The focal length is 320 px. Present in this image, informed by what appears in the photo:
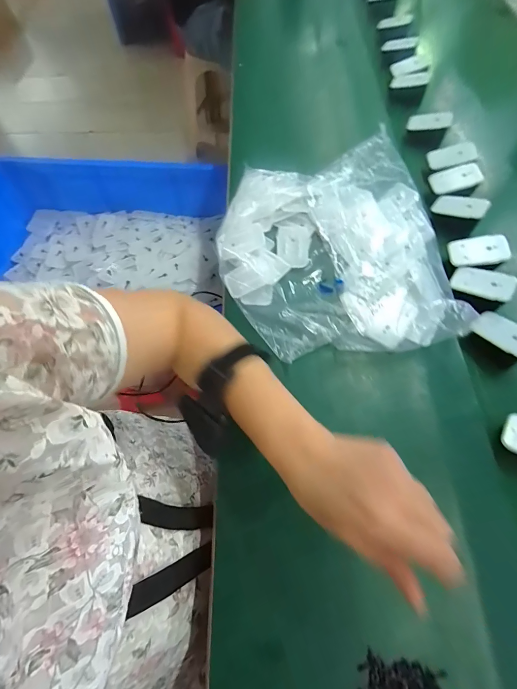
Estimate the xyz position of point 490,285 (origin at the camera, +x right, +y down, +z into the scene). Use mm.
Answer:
(287, -73, 394)

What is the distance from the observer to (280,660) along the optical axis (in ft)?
0.941

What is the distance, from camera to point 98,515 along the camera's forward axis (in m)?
0.206

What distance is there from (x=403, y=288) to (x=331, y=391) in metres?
0.156

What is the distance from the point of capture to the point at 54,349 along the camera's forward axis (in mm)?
183

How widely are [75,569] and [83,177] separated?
31.63 inches

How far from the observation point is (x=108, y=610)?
20.2 cm

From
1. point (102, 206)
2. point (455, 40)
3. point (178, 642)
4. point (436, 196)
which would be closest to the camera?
point (178, 642)

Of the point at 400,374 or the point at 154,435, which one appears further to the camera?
the point at 154,435

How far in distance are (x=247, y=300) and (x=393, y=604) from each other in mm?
358

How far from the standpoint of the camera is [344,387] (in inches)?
15.10

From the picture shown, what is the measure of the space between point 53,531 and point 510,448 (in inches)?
15.82

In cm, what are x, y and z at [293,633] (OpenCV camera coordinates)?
(3.3, 27.4, 30.2)

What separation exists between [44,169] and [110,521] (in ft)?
2.621

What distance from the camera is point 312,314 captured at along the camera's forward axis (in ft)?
1.299

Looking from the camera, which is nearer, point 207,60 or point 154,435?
point 154,435

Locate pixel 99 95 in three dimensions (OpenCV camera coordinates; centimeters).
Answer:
(-80.7, -126.7, 162.0)

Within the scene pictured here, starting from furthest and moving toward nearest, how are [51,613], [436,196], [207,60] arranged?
[207,60], [436,196], [51,613]

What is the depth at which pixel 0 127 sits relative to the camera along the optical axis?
1.604 m

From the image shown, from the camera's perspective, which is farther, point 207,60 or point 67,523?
point 207,60

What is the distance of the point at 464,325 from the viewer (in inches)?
13.69

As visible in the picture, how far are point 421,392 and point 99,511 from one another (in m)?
0.338

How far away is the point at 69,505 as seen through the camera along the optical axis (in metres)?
0.191
